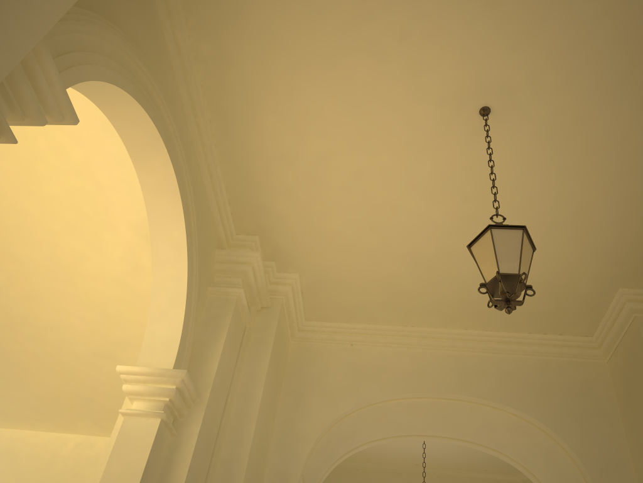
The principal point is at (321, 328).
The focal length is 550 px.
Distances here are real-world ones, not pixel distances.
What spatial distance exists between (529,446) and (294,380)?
340 centimetres

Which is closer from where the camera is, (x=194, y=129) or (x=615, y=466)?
(x=194, y=129)

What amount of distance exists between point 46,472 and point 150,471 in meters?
8.63

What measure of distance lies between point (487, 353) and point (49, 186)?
244 inches

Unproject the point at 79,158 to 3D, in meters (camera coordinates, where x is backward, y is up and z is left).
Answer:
(-6.42, 1.99, 2.82)

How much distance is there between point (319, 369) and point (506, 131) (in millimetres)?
3947

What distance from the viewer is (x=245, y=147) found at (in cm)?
592

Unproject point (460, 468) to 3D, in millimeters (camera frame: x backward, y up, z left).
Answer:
(-11345, -2860, -2870)

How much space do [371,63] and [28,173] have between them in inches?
172

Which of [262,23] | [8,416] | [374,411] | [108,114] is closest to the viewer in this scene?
[108,114]

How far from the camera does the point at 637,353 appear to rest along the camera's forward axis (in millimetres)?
6737

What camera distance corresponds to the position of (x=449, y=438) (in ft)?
27.8

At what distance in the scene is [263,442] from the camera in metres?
6.69

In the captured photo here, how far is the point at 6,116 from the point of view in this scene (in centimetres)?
285

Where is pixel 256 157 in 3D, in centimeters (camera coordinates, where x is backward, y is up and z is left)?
(-600, 187, 71)

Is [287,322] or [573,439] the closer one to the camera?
[573,439]

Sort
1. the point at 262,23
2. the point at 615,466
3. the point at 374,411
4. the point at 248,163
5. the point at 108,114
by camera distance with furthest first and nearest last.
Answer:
the point at 374,411 → the point at 615,466 → the point at 248,163 → the point at 262,23 → the point at 108,114

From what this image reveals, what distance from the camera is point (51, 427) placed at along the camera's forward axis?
12.4 m

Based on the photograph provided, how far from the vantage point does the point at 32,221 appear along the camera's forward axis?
7.32 metres

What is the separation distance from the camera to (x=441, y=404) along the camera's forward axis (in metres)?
7.68

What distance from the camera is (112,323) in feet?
29.4

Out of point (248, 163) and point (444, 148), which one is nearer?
point (444, 148)

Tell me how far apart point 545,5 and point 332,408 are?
502 centimetres
